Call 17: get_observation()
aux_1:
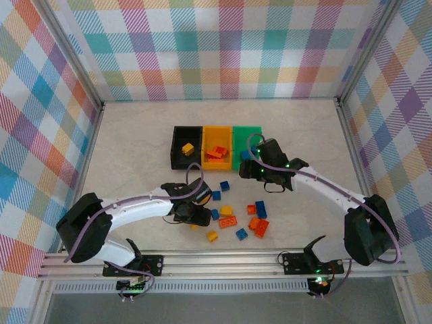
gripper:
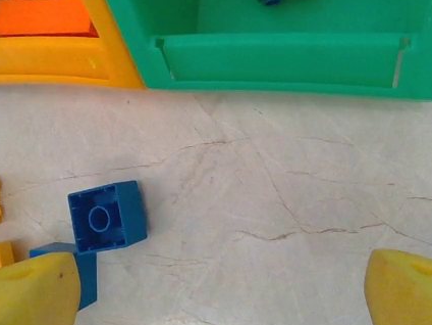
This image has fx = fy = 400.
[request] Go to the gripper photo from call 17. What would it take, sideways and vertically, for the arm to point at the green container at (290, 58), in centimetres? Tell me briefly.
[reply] 2.7cm to the right and 2.7cm up, then it's aligned.
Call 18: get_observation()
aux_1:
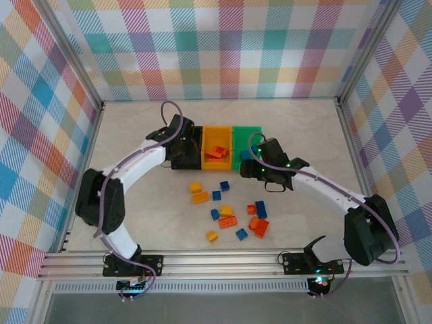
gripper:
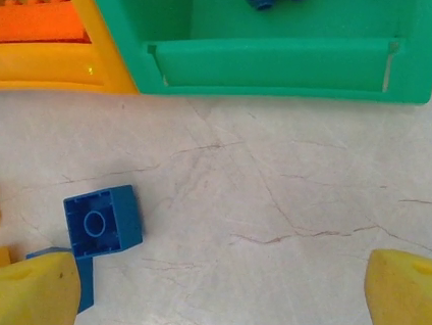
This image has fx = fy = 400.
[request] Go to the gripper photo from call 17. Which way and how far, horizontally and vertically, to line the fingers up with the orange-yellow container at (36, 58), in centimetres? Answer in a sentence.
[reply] The offset is 8.9cm to the left and 1.4cm up.
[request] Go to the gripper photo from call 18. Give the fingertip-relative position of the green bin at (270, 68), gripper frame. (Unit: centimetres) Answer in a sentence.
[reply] The green bin at (270, 68) is 2.0cm to the right, 2.2cm up and 8.0cm forward.
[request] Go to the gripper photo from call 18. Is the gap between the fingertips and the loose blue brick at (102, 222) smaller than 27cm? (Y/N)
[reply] Y
